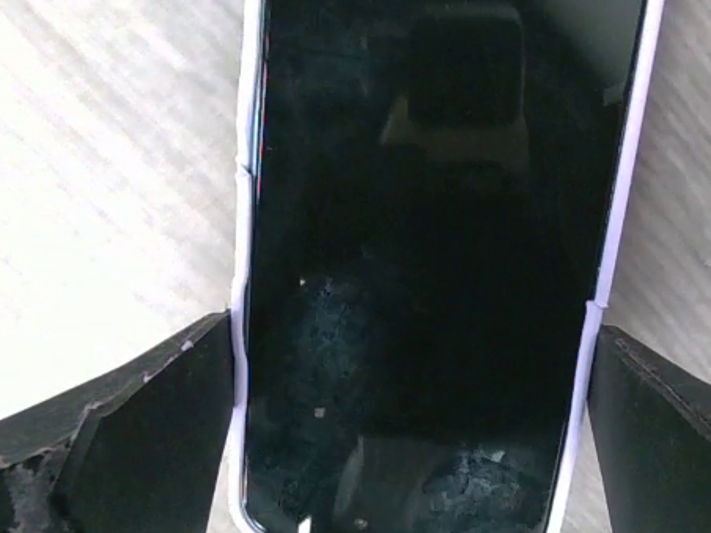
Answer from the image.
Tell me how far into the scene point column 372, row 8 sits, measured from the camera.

0.12 m

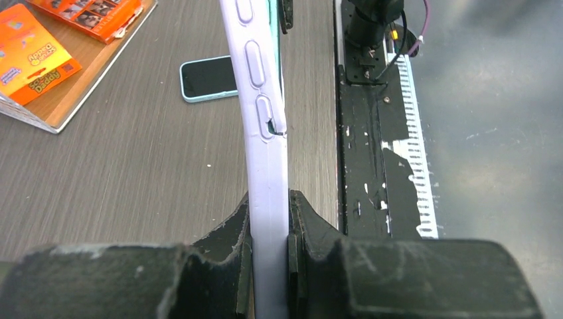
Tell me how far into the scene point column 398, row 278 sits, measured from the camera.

0.03 m

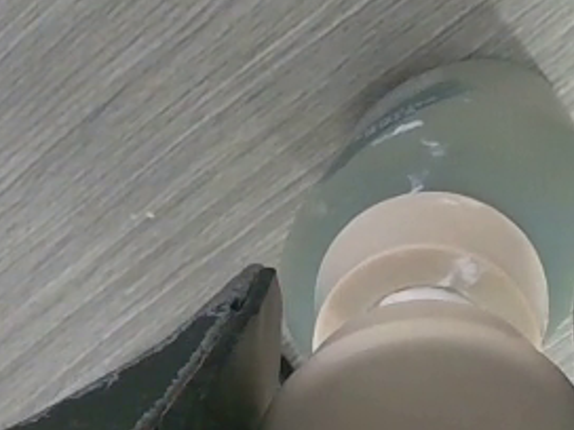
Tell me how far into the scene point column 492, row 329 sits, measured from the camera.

0.11 m

